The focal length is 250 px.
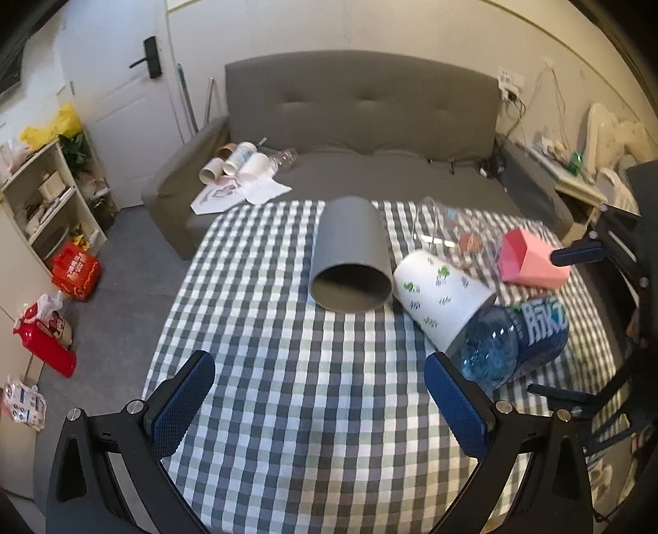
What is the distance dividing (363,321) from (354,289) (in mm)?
36

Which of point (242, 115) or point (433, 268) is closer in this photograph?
point (433, 268)

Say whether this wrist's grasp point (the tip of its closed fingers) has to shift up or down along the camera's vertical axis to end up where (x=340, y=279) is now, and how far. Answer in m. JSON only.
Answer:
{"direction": "up", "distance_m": 0.037}

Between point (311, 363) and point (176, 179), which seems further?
point (176, 179)

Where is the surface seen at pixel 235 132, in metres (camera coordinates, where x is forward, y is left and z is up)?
(0.920, 0.364, 0.648)

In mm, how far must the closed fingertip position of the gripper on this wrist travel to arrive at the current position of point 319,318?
105

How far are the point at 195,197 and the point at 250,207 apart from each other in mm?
575

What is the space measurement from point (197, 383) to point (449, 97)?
3.762 feet

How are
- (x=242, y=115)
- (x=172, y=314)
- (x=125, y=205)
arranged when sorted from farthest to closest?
1. (x=125, y=205)
2. (x=242, y=115)
3. (x=172, y=314)

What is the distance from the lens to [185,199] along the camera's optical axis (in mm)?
740

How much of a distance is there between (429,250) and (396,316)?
0.254 feet

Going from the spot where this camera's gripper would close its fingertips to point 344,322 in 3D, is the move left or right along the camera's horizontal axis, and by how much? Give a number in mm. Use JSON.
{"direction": "right", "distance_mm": 23}

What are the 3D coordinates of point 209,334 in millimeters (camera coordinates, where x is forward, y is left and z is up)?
(227, 108, -52)

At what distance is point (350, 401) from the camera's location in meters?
0.18

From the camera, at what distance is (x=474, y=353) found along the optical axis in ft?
0.55

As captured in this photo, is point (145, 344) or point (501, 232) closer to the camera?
point (501, 232)

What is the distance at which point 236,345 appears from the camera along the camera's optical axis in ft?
0.72

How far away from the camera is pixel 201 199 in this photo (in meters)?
0.78

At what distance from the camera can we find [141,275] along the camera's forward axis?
3.318 ft

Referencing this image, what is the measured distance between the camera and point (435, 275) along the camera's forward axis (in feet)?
0.62

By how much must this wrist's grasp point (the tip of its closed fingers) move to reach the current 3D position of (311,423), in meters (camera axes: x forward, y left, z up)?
(0.044, 0.006, -0.075)

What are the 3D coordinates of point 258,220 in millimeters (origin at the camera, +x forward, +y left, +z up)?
(334, 84, 83)

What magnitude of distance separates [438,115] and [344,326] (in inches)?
39.41

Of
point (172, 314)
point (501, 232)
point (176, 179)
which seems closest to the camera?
point (172, 314)

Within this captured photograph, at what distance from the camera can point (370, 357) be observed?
0.21 m

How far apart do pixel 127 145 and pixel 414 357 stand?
1.76 meters

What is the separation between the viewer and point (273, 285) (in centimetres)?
26.2
